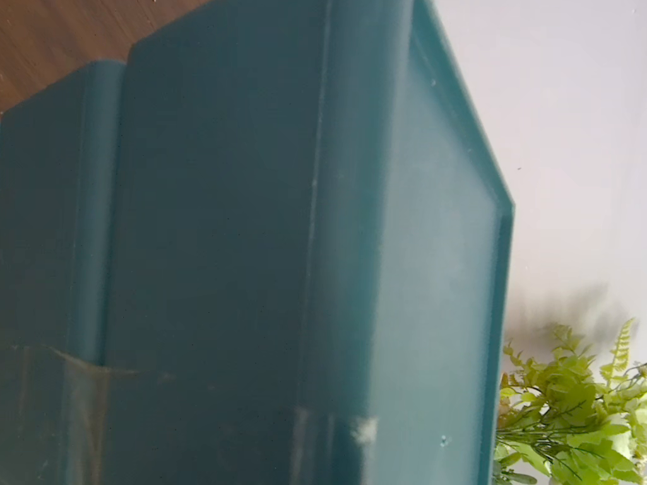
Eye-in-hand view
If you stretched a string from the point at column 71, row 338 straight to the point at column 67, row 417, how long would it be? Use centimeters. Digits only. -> 2.0
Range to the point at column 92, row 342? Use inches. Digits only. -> 3.9
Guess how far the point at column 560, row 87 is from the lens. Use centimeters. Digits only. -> 43.2
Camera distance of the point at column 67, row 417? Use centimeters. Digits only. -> 9.8
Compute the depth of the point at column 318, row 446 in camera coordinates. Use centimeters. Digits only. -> 6.7
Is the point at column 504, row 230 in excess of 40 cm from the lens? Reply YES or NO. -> NO
